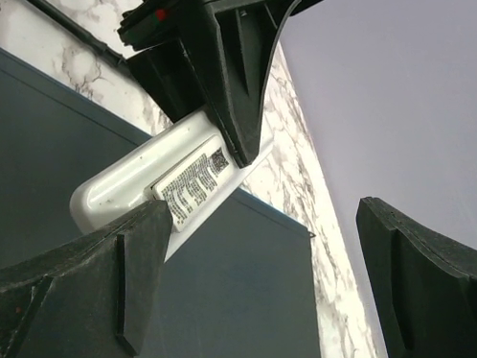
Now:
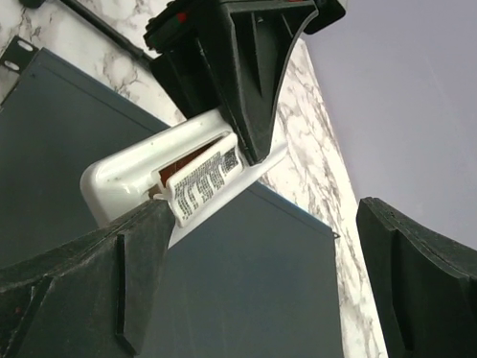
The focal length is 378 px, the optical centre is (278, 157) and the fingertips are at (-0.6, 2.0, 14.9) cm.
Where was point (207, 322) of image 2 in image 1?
[181, 338]
